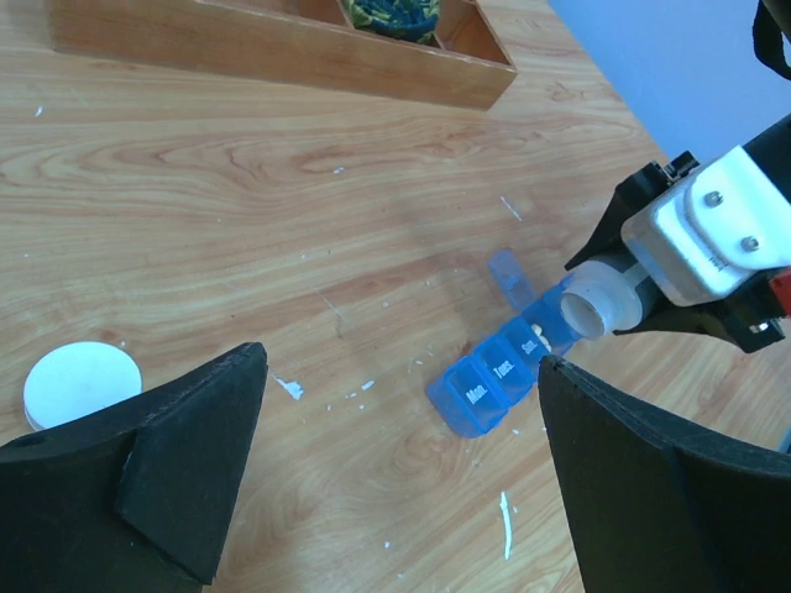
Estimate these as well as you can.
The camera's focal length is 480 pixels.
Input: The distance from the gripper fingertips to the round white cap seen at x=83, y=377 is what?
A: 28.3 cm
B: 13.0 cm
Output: B
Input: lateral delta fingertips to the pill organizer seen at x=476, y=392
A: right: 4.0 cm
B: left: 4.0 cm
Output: A
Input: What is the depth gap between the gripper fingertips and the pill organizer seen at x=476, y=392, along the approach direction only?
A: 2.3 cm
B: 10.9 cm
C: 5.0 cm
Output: C
